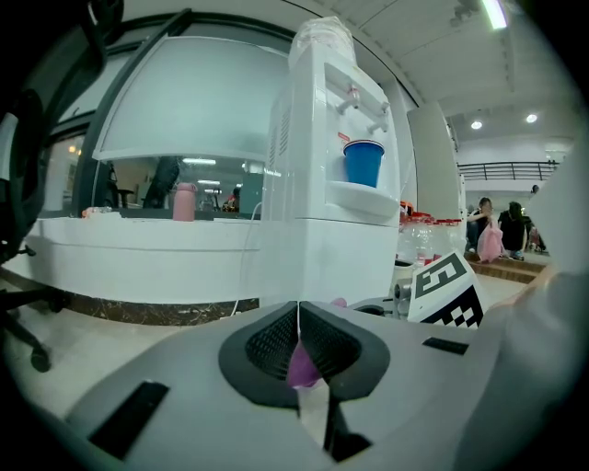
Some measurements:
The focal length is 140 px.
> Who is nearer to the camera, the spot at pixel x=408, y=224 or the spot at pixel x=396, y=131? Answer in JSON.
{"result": "spot at pixel x=408, y=224"}
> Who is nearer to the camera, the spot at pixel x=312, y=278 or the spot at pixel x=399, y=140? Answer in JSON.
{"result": "spot at pixel x=312, y=278"}
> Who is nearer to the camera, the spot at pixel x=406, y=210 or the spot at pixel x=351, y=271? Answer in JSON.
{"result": "spot at pixel x=351, y=271"}
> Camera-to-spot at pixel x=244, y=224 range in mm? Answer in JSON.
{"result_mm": 455}
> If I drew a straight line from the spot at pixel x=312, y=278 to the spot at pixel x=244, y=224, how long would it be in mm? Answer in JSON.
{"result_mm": 342}
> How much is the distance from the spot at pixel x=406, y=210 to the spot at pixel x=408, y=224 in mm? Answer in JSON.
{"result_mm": 522}
